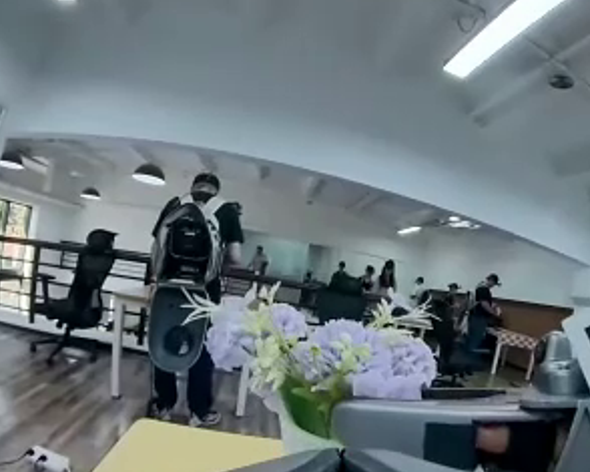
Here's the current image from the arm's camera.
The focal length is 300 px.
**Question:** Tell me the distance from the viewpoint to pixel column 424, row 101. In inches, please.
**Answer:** 148.1

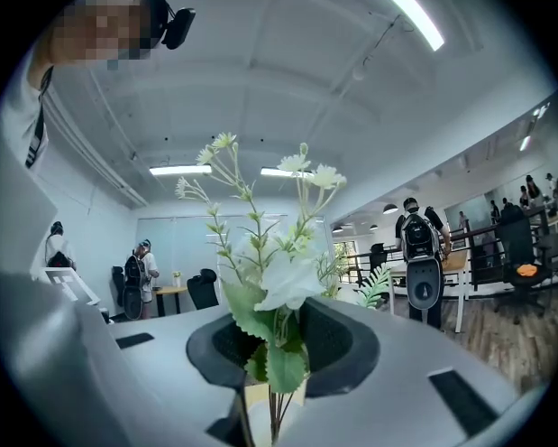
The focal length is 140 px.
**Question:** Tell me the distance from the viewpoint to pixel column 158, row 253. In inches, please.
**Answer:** 112.6

